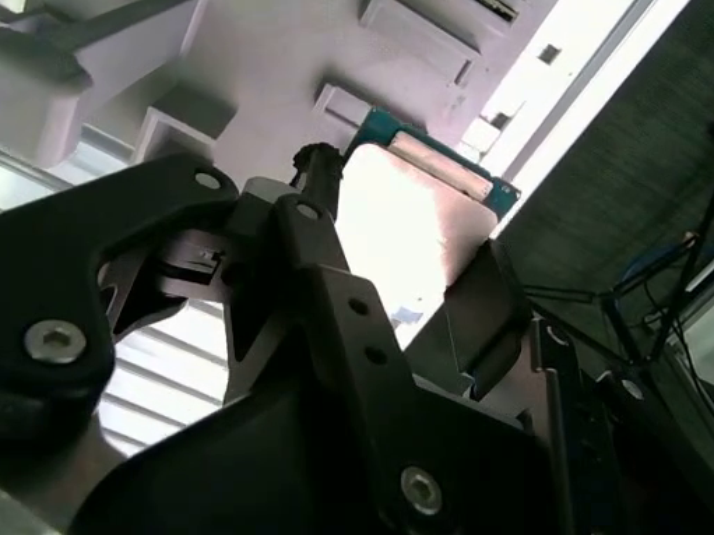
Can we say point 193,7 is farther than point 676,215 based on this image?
No

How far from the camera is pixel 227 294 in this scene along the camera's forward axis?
4.39 inches

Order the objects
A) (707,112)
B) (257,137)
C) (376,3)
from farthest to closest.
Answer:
(707,112), (257,137), (376,3)

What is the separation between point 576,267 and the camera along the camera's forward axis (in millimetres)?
1327

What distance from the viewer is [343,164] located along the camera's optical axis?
13.9cm

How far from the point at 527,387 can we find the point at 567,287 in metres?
1.34

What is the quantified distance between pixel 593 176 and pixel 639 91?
196 mm

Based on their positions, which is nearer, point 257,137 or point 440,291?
point 440,291

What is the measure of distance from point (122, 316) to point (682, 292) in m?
1.17

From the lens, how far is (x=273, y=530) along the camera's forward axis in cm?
6.2

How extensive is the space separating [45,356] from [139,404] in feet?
1.30

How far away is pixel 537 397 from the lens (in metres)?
0.10

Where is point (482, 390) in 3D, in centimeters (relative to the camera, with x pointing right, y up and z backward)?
(2.9, -2.8, -12.7)

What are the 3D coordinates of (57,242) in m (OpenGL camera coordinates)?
(-0.042, 0.004, -0.078)

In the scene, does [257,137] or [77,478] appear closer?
[77,478]

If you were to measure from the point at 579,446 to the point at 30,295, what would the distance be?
0.08 metres

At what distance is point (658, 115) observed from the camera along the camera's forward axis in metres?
1.11

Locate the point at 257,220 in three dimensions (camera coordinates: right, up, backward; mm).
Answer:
(-20, 10, -112)

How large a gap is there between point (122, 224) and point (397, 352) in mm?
48

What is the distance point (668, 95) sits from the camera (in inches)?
42.63

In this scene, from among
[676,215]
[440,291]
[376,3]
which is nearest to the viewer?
[440,291]

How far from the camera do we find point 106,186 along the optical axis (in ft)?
0.31

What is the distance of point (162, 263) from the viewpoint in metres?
0.10
